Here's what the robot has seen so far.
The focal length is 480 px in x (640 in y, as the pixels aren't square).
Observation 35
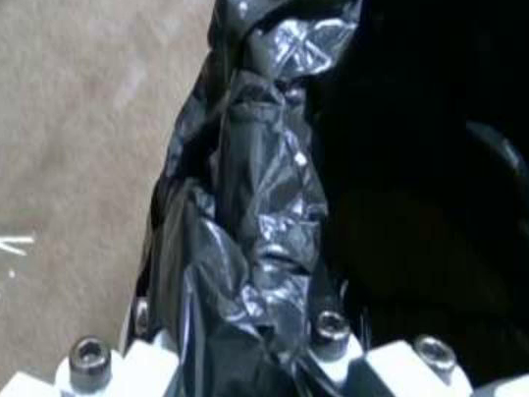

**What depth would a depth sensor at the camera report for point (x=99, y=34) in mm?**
596mm

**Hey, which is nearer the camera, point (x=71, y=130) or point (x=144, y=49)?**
point (x=71, y=130)

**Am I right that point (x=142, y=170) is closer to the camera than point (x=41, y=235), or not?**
nope

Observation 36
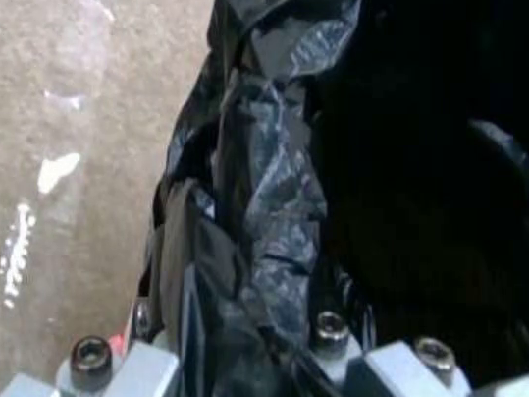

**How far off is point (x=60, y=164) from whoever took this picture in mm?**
400mm

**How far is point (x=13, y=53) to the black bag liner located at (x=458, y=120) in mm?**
367mm

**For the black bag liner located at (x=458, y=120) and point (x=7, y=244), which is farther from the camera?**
point (x=7, y=244)

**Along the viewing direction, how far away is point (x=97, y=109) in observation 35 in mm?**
550mm

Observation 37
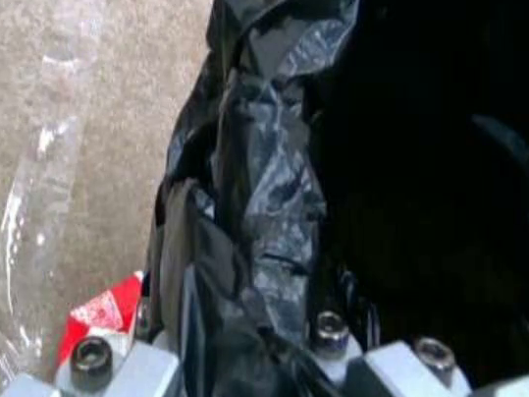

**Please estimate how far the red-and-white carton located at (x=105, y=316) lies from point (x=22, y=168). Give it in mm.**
121mm

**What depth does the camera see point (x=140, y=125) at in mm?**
460mm

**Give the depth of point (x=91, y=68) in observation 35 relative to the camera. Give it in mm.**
569mm

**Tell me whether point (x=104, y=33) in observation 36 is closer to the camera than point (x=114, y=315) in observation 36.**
nope

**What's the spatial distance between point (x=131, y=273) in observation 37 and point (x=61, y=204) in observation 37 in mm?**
74mm

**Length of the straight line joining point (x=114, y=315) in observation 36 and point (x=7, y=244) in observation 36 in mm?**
96mm

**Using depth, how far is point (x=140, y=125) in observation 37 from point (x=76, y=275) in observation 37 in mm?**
136mm

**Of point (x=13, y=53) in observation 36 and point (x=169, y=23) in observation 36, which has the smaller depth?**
point (x=13, y=53) in observation 36

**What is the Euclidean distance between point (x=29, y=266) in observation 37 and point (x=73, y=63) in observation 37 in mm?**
162mm

